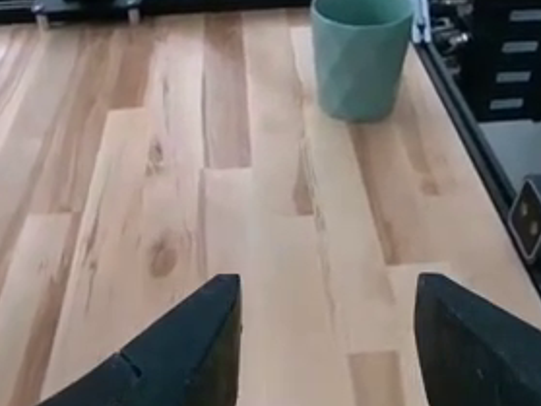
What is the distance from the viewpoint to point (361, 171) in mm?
519

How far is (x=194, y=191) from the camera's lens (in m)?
0.508

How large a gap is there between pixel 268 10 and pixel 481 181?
0.378 m

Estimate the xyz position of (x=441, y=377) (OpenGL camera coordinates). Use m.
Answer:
(0.026, -0.026, -0.094)

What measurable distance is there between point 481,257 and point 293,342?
0.151 m

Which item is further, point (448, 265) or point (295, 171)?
point (295, 171)

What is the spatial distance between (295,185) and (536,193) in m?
0.183

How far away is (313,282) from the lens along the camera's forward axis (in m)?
0.430

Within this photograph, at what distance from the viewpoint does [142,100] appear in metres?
0.614

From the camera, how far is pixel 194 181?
0.517 metres

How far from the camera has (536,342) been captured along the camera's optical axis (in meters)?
0.078

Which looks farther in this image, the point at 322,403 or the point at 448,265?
the point at 448,265

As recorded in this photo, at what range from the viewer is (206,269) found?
442mm

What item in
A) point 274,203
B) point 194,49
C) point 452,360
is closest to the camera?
point 452,360

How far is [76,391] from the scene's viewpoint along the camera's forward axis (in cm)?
6.6

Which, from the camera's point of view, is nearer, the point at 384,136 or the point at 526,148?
the point at 384,136

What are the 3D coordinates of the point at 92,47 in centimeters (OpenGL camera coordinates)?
(-20.0, 17.4, -70.4)

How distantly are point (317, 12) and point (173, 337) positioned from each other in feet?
1.585

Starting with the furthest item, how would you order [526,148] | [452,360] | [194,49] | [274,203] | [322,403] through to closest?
[526,148] → [194,49] → [274,203] → [322,403] → [452,360]

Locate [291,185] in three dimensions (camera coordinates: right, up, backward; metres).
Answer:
(0.017, 0.014, -0.508)

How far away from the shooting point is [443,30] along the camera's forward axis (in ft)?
2.581

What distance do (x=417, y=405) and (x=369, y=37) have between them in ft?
0.956
